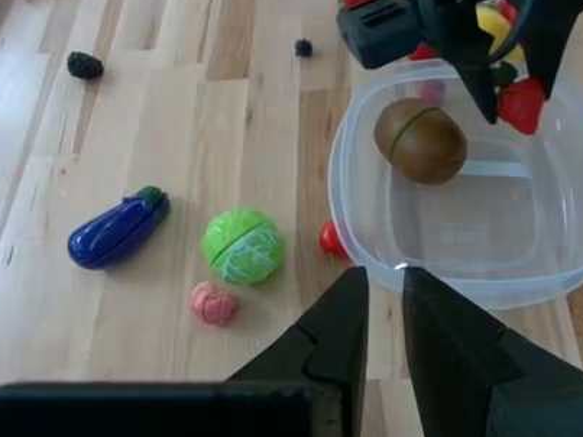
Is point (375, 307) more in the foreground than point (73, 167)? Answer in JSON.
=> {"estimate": true}
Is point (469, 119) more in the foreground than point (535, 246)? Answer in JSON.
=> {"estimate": false}
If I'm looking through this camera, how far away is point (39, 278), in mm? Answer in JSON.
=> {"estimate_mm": 353}
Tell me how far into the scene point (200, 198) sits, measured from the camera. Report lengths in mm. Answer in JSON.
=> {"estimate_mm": 358}
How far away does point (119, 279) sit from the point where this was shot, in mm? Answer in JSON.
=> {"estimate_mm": 341}
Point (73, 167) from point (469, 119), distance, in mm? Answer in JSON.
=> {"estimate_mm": 313}
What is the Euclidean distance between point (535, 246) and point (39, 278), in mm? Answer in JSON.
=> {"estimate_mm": 344}
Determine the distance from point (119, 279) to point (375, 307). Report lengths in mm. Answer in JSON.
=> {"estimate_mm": 178}
